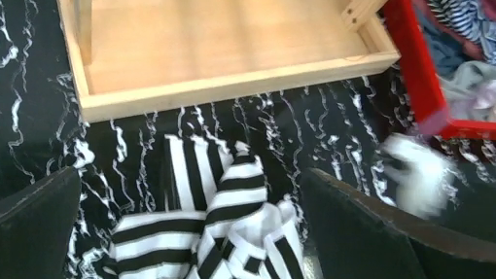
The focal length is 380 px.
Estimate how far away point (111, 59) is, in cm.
59.6
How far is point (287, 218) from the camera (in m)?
0.51
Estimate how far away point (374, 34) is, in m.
0.71
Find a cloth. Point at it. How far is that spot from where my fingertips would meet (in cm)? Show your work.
Where the fingertips would meet: pixel (194, 179), depth ≈ 14.9 cm
Cloth: pixel (207, 267), depth ≈ 44.6 cm
Ahead = object depth - fingertip depth = 44.6 - 14.9 = 29.7 cm
Right of the fingertips ≈ 1.2 cm
Down from the fingertips ≈ 14.3 cm
Straight-line distance = √(ahead² + right² + down²) = √(29.7² + 1.2² + 14.3²) = 33.0 cm
